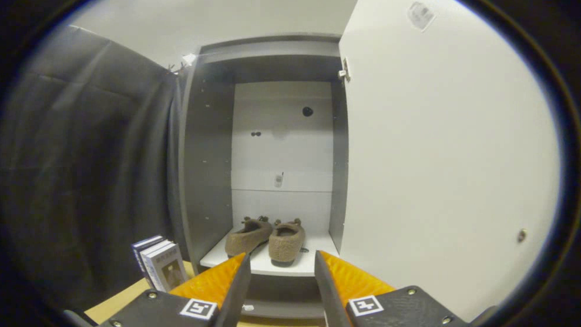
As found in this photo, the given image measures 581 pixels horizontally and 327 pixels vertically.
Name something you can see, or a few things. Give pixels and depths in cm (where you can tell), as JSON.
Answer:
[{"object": "dark curtain", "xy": [91, 166]}, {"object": "shoe cabinet", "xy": [208, 166], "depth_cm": 46.6}, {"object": "small knob", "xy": [521, 235]}]

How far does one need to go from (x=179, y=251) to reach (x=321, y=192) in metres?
0.585

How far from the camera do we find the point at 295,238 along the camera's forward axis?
0.408 metres

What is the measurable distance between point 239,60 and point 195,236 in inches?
19.52

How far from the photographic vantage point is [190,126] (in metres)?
0.363

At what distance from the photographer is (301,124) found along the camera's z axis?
2.125 ft

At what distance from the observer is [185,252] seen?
77.6cm

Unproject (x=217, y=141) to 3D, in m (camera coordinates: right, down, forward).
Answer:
(-0.207, -0.075, 0.516)

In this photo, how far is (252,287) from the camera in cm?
48.5

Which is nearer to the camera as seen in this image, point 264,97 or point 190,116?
point 190,116

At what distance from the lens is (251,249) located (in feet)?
1.371

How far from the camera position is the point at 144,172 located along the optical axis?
72.7 centimetres

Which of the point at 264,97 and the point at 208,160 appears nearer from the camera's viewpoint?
the point at 208,160

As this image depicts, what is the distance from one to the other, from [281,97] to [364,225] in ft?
1.811

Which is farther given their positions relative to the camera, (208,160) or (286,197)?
(286,197)

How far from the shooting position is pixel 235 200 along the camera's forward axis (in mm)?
654

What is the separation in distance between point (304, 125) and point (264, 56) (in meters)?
0.314

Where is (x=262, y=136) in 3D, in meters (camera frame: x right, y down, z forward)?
(-0.094, -0.109, 0.653)
